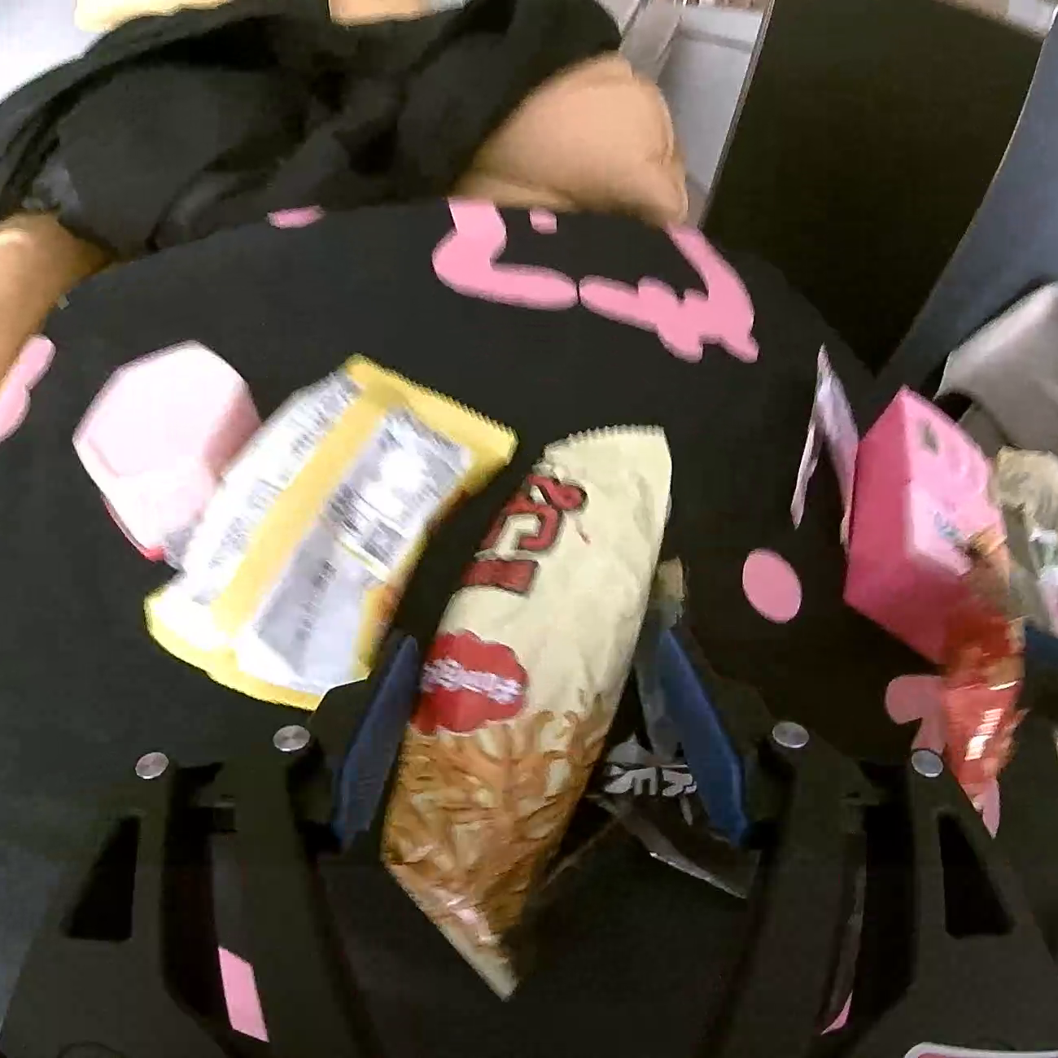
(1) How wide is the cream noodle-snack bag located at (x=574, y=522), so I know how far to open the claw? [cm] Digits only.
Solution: 4.6
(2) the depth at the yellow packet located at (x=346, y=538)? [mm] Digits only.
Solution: 130
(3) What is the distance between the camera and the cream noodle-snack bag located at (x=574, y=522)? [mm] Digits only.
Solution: 131
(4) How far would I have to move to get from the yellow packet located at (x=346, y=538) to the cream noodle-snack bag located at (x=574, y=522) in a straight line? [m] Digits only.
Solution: 0.062
